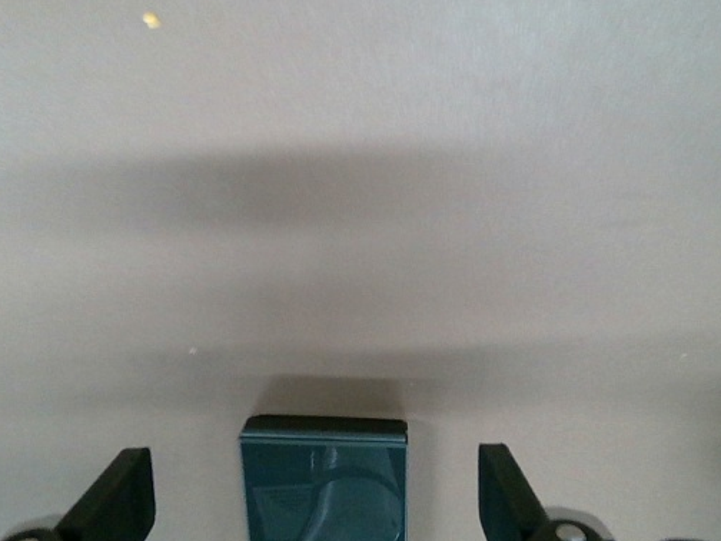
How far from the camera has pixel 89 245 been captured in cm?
23.1

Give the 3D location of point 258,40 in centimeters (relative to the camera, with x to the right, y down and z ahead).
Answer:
(-3.8, -8.6, 20.2)

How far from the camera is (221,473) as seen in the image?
260mm

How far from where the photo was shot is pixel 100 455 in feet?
0.858

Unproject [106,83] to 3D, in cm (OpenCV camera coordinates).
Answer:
(-9.9, -7.3, 21.1)

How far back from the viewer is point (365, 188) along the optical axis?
21.5cm

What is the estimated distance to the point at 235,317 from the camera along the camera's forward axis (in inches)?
9.27

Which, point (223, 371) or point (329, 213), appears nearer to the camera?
point (329, 213)

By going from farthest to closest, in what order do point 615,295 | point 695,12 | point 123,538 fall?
point 615,295, point 695,12, point 123,538

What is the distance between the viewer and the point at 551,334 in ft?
0.743

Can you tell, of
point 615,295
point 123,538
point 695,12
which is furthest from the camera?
point 615,295

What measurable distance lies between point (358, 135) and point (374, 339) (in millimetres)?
84

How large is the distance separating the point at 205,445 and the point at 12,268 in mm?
116

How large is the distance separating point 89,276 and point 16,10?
0.354ft

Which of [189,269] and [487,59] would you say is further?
[189,269]

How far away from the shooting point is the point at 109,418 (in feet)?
0.837

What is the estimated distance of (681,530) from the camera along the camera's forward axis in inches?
9.73

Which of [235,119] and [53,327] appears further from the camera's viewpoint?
[53,327]

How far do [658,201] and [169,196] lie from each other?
0.624 ft

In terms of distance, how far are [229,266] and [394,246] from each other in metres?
0.069

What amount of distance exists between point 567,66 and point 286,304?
0.141 m

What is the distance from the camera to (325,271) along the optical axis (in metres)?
0.227

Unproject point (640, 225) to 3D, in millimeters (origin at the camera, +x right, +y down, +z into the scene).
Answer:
(106, -17, 211)
